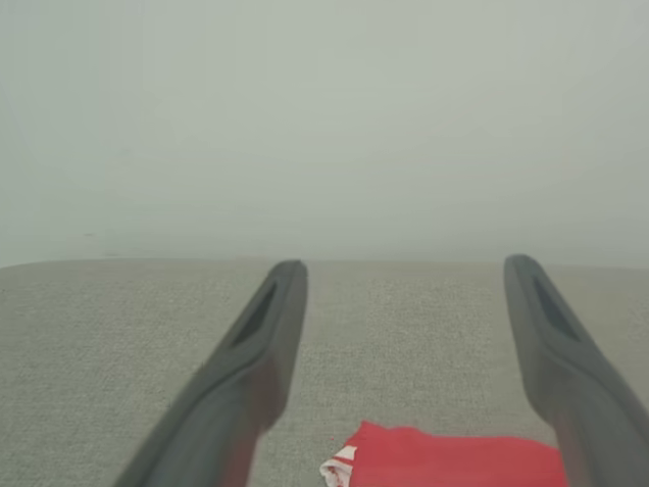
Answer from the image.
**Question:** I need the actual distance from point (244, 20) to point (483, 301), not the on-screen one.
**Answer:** approx. 15.6 inches

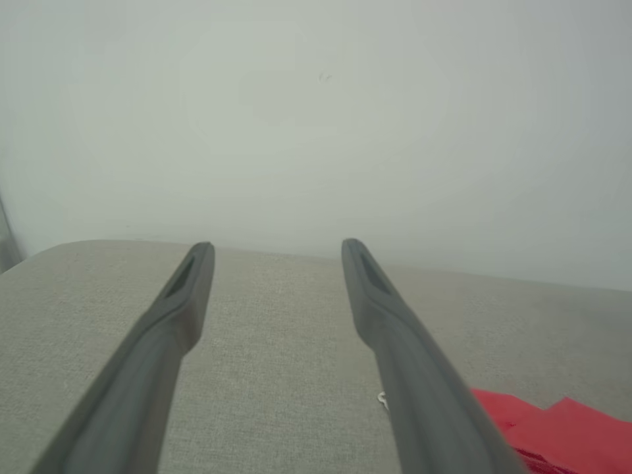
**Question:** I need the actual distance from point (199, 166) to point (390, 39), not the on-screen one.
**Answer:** approx. 15.7 inches

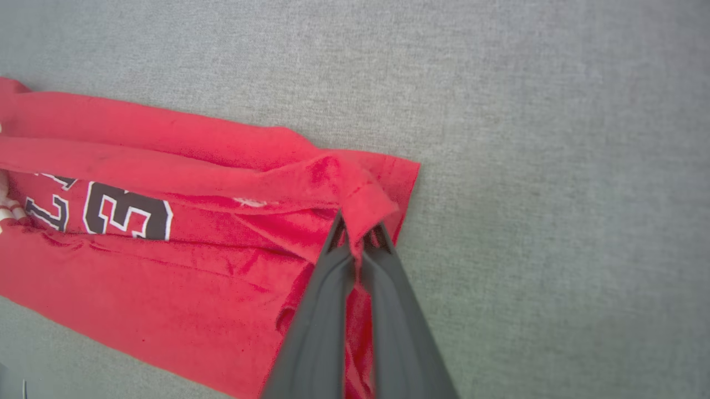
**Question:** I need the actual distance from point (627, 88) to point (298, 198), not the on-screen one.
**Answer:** approx. 6.8 inches

